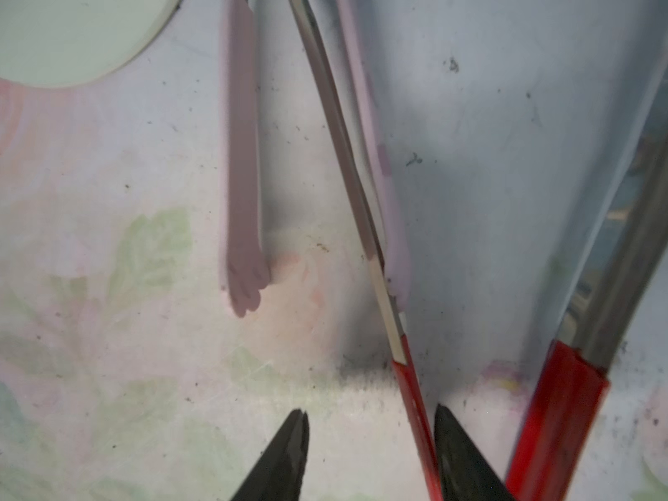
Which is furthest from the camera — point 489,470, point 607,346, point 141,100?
point 141,100

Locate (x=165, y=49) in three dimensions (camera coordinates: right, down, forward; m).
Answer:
(-0.065, -0.073, 0.120)

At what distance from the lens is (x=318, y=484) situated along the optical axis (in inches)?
4.92

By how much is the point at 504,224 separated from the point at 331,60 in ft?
0.28

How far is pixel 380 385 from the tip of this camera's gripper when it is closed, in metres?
0.02

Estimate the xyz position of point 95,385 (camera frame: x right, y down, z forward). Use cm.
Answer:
(-11.2, 6.0, 14.4)

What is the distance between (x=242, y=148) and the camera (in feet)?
0.37

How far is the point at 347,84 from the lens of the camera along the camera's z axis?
4.19 inches

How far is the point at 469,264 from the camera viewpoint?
10.3 cm

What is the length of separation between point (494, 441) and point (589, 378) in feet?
0.14

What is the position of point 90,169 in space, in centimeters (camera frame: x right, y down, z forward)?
(-10.3, -3.2, 13.3)

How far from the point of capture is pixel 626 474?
98 millimetres

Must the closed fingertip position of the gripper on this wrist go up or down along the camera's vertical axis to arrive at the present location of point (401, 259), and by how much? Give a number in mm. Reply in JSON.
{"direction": "up", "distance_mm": 50}

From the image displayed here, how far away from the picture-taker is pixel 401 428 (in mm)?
115

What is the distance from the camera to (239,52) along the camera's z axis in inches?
4.32

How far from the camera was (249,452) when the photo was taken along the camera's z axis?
0.13 meters

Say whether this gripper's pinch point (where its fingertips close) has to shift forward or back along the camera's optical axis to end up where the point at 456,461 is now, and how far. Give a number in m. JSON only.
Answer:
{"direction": "back", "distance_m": 0.027}

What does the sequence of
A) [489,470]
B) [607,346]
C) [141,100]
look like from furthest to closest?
1. [141,100]
2. [607,346]
3. [489,470]

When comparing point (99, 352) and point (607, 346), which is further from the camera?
point (99, 352)

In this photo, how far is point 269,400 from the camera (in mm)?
126

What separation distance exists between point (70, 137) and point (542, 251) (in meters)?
0.20

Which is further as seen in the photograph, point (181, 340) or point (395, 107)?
point (181, 340)

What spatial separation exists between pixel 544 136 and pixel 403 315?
79mm

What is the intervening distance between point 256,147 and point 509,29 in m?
0.10

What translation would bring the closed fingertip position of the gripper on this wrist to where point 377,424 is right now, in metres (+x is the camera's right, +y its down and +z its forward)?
(0.009, 0.016, 0.024)

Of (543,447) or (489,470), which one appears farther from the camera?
(543,447)
